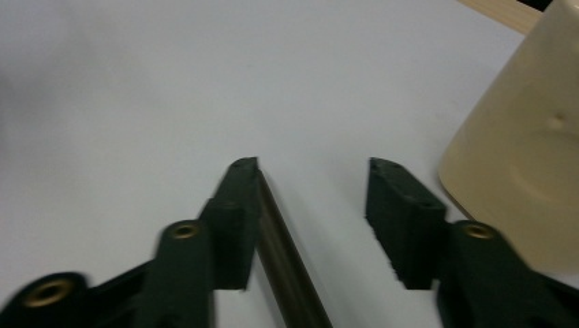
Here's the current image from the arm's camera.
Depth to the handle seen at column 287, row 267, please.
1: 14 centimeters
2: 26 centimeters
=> 1: 14 centimeters
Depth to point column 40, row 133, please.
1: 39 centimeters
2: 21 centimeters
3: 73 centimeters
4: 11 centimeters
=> 2: 21 centimeters
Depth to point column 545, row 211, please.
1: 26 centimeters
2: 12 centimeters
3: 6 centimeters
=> 2: 12 centimeters
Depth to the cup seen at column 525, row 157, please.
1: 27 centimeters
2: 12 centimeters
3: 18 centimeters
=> 2: 12 centimeters
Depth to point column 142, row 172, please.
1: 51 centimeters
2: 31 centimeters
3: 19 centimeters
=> 3: 19 centimeters
